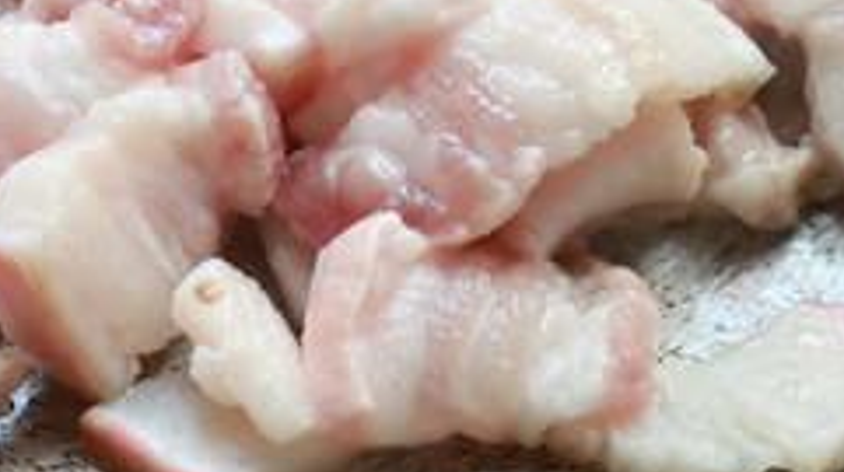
> Tell me how far into the scene the pork belly cube at (516, 99) sits, measured from the camera.
34.8 cm.
> Tell me how far into the scene point (590, 33) sits, measured from the camera.
35.1 cm.
> Tell me how far into the scene point (793, 375) sits, measured from the camera.
34.2 cm.
